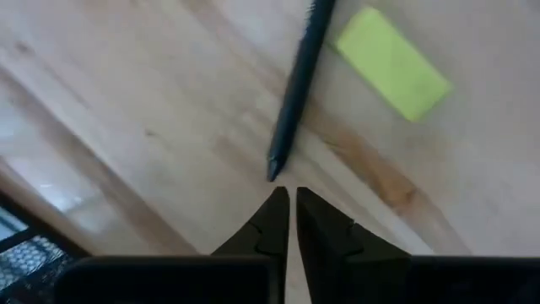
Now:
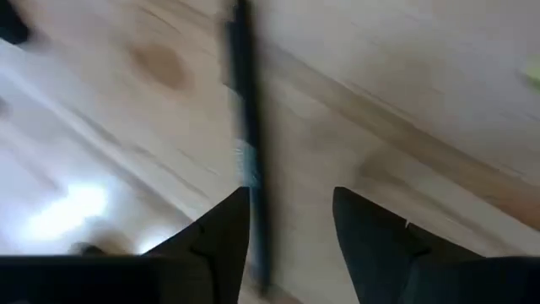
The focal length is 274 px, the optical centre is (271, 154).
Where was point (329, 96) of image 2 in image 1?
[224, 33]
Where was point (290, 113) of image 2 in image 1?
[188, 41]
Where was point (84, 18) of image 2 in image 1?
out of view
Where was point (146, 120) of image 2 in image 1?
[40, 15]
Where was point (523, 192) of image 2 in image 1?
[347, 138]
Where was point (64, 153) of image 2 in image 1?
out of view
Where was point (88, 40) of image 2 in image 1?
out of view
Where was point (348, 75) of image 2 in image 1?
[241, 18]
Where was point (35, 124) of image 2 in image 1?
out of view
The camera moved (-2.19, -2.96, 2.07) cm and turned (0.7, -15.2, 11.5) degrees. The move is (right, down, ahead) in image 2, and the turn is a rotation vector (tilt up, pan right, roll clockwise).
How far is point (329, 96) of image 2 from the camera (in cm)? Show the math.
In image 1: (224, 33)
Lens distortion: small
Corrected for the turn = (224, 33) rotated by (-0.7, 15.2, -11.5) degrees = (275, 44)
Disparity in x = 275 - 329 = -54 px
Pixels from centre = 275 - 271 = 4 px
Depth = (focal length * move right - pixels from centre * move ahead) / disparity = (274 * (-2.19) - 4 * 2.07) / (-54) = (-600.06 - 8.28) / (-54) = -608.34 / (-54) = 11.3 cm
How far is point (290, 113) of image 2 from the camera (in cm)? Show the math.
In image 1: (188, 41)
Lens distortion: small
Corrected for the turn = (188, 41) rotated by (-0.7, 15.2, -11.5) degrees = (244, 61)
Disparity in y = 61 - 113 = -52 px
Pixels from centre = 61 - 154 = -93 px
Depth = (focal length * move down - pixels from centre * move ahead) / disparity = (274 * (-2.96) - (-93) * 2.07) / (-52) = (-811.04 - (-192.51)) / (-52) = -618.53 / (-52) = 11.9 cm
